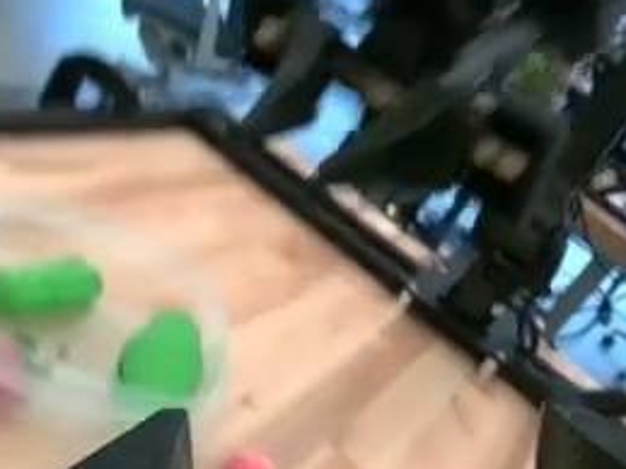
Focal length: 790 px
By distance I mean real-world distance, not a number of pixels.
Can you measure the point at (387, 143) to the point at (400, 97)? About 45 mm.
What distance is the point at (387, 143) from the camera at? About 364 mm.
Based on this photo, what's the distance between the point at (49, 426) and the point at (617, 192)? About 2173 mm.
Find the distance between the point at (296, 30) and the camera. About 405 mm.
